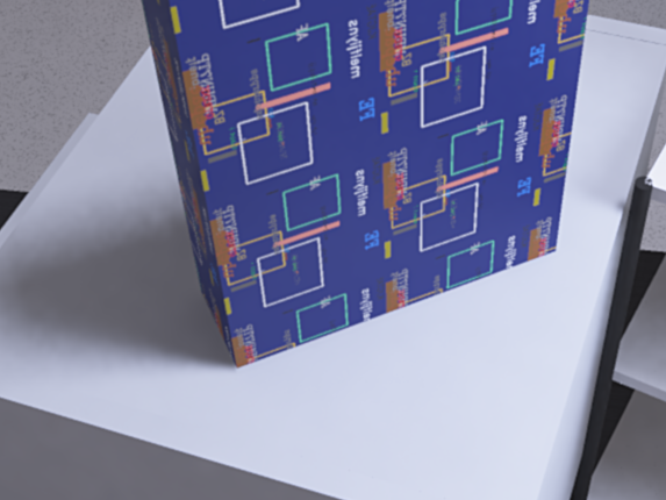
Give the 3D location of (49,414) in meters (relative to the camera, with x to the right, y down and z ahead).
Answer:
(-0.140, 0.081, 0.601)

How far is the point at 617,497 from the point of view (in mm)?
907

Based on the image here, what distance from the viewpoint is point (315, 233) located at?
563 mm

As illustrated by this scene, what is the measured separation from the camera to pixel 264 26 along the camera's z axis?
1.534 ft

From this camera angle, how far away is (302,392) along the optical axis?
1.966 ft

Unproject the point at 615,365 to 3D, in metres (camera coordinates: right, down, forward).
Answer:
(0.183, 0.075, 0.775)

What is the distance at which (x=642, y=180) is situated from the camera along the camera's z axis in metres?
0.655

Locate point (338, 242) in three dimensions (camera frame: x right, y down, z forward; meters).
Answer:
(0.003, -0.004, 0.574)

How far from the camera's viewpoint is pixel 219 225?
533 mm

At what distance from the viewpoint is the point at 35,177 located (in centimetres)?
228.4

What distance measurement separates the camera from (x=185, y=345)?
0.623m

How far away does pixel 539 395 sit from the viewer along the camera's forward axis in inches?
23.24
